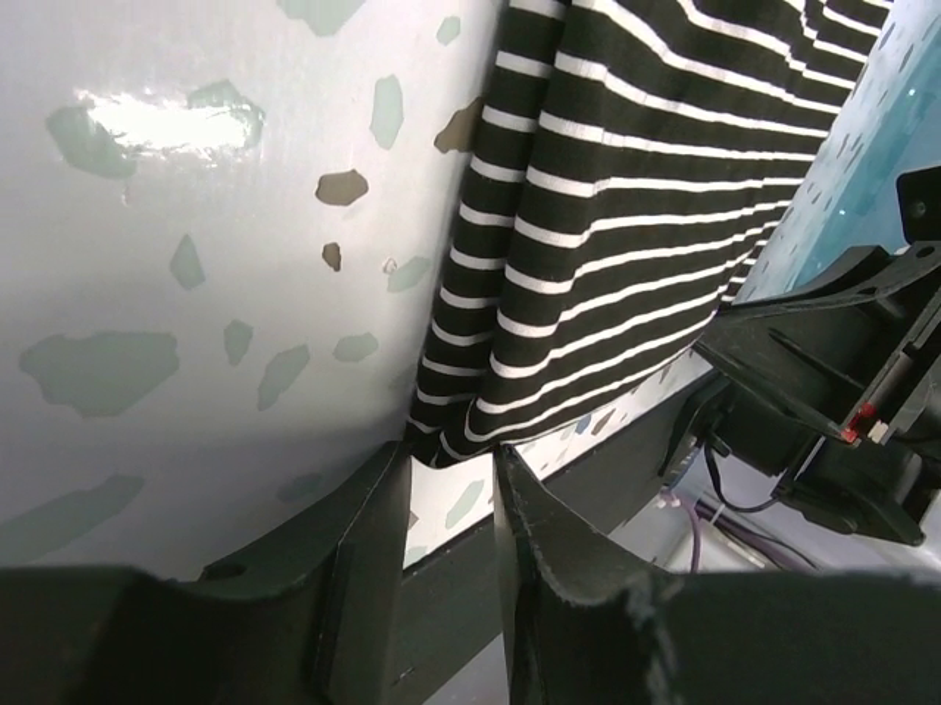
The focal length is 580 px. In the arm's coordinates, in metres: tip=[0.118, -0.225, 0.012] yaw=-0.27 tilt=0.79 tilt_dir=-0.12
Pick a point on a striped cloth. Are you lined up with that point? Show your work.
Striped cloth: at (652, 131)
Going straight down, the gripper lands at: (448, 451)
Gap right in the image ≈ 0.064 m
Gap up in the image ≈ 0.068 m
Image right, in the arm's axes = (cos(yaw), sin(yaw)) = (cos(-0.27), sin(-0.27)) = (0.964, -0.267)
Image up, in the arm's axes = (-sin(yaw), cos(yaw)) = (0.267, 0.964)
Move = gap right × image right + gap up × image up = 0.064 × (0.964, -0.267) + 0.068 × (0.267, 0.964) = (0.080, 0.048) m
Goal = tip + move = (0.118, -0.225) + (0.080, 0.048) = (0.198, -0.177) m
Length of the move = √(0.080² + 0.048²) = 0.093 m
Lined up (within 0.02 m)? 0.093 ≥ 0.02, so no
